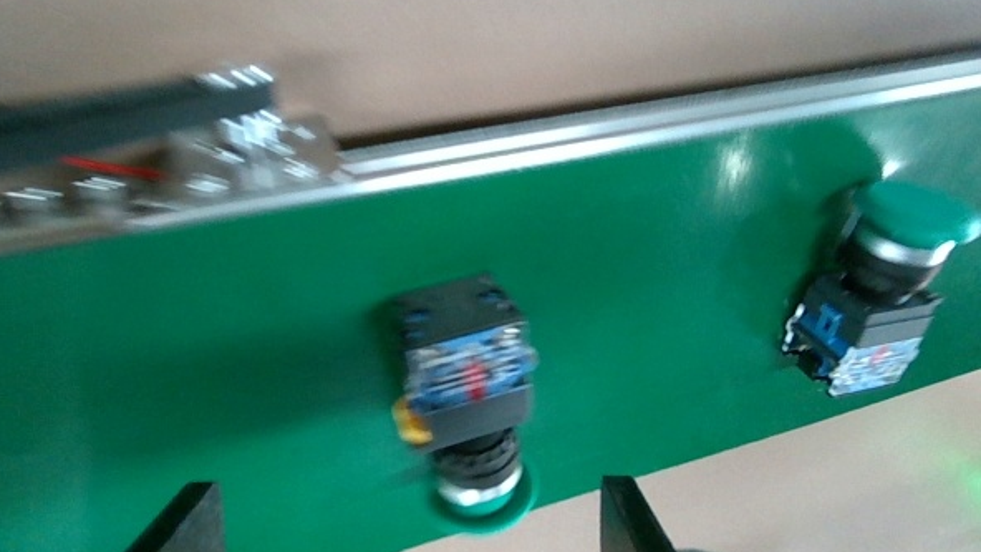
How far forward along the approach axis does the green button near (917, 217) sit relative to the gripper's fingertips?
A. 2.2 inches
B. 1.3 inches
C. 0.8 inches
A
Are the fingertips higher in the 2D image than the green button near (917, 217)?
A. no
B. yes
A
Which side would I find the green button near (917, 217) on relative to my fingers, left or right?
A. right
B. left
A
